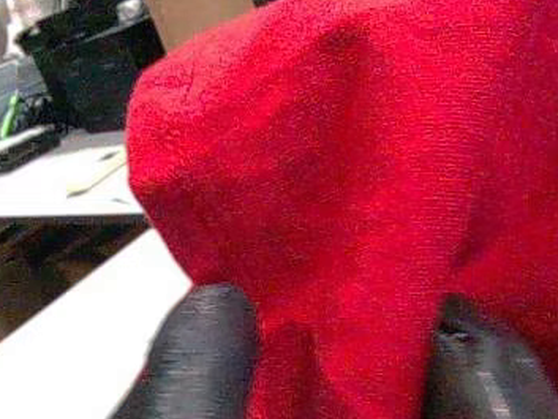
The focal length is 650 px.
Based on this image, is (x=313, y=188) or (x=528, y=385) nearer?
(x=528, y=385)

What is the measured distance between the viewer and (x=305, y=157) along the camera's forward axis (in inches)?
3.67

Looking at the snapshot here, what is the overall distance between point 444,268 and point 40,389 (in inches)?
19.67

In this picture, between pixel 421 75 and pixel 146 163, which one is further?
pixel 146 163

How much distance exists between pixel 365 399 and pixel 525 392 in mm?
19

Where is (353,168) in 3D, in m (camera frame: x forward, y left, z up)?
(0.087, -0.010, 0.005)

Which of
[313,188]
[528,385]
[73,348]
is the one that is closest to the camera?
[528,385]

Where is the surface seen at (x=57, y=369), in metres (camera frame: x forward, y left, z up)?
(0.527, 0.186, -0.135)

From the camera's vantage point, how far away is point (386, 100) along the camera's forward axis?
8.4 centimetres

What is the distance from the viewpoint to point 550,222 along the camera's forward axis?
0.297ft

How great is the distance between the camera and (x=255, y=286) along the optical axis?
0.341ft

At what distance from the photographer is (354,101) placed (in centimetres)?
8.7

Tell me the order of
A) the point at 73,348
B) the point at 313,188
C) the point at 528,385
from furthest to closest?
1. the point at 73,348
2. the point at 313,188
3. the point at 528,385

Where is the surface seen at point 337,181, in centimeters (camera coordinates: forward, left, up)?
(9.0, -0.8, 0.4)

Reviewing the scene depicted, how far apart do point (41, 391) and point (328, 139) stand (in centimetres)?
48.4

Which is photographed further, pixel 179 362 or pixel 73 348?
pixel 73 348

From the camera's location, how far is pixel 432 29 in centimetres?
8.3

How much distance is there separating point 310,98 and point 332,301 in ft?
0.093

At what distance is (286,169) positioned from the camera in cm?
9.5

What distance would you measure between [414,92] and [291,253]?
31 mm

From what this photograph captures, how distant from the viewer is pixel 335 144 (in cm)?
9.0

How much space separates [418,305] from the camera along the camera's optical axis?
3.02 inches
